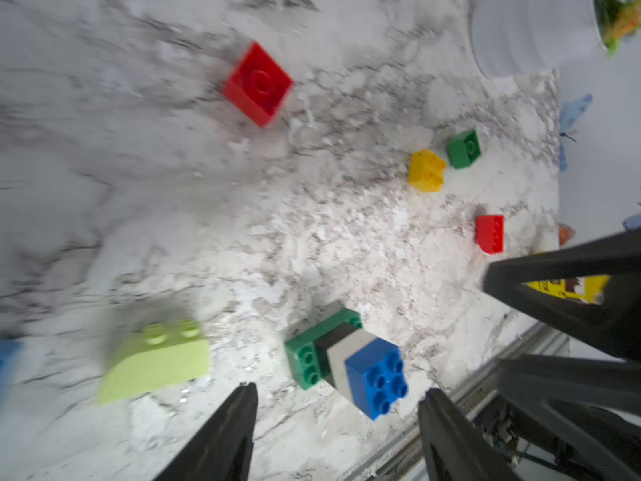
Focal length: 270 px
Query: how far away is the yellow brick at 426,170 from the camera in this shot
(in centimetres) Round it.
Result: approximately 26 centimetres
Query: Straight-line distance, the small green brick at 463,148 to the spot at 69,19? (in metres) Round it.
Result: approximately 0.32 metres
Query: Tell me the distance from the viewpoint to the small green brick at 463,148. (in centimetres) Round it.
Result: approximately 29 centimetres
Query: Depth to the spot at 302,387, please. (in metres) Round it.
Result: approximately 0.20 metres
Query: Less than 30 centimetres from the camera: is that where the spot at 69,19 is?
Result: yes
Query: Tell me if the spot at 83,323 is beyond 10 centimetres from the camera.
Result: yes
